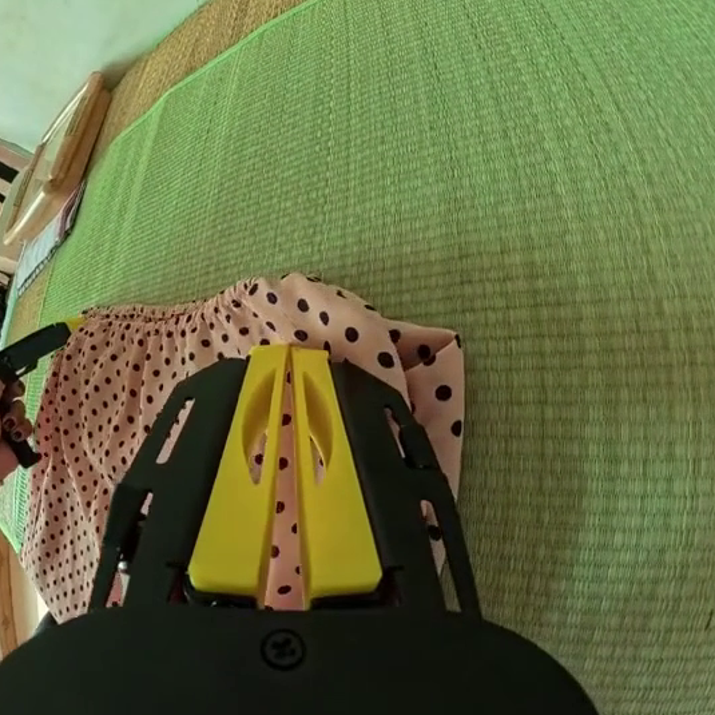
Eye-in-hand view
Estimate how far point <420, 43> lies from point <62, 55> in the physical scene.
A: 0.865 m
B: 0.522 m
A
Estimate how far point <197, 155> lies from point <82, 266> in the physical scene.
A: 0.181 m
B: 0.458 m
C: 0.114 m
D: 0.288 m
D
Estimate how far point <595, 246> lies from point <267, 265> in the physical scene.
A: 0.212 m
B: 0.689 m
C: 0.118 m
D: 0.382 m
A
